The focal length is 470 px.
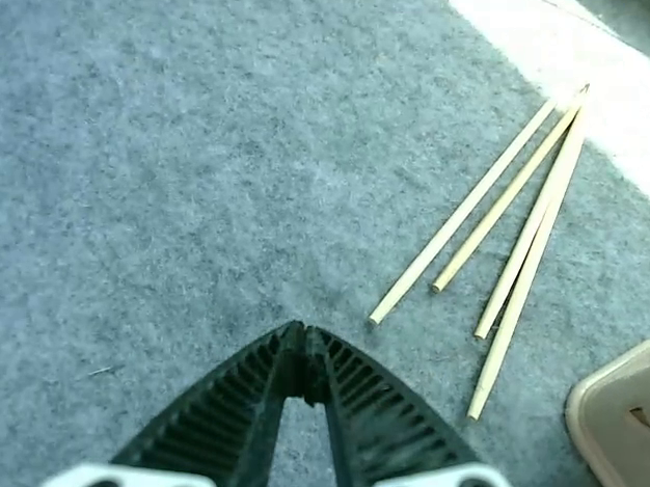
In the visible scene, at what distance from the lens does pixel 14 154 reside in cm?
20.5

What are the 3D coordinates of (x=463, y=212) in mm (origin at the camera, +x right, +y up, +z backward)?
(65, 15, -217)

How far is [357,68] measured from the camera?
0.26m

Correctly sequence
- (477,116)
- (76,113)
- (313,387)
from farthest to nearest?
(477,116), (76,113), (313,387)

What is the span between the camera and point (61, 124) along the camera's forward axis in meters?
0.22

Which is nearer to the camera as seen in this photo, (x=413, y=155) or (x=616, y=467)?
(x=616, y=467)

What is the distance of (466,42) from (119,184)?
0.21 m

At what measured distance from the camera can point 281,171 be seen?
21.8 centimetres

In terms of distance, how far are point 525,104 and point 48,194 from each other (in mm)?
244

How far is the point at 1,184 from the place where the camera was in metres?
0.20

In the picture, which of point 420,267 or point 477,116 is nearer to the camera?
point 420,267

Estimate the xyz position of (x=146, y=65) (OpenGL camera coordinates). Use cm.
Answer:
(-9.0, 9.0, -24.0)

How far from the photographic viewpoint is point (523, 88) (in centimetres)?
27.0

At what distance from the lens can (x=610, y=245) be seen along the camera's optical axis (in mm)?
221

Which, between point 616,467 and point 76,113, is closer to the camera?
point 616,467

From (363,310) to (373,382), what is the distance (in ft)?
0.28

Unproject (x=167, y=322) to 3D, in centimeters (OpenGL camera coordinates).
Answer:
(-5.9, -2.9, -17.7)

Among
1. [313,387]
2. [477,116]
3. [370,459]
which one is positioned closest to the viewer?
[370,459]

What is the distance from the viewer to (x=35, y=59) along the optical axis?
233 mm

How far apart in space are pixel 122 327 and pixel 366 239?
10.3 cm

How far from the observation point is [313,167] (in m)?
0.22

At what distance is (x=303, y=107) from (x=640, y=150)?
0.19 meters

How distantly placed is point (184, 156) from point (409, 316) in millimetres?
123
